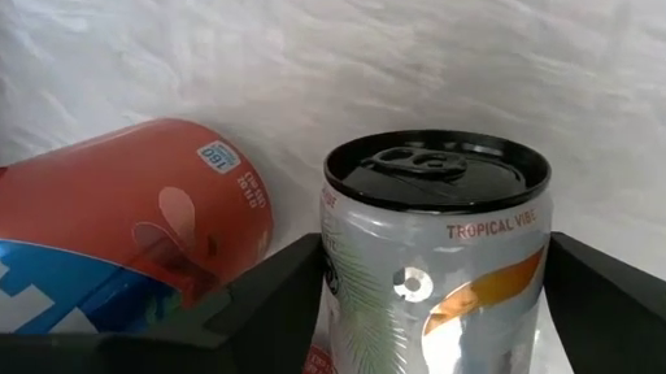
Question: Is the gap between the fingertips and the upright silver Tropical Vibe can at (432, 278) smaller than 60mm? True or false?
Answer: true

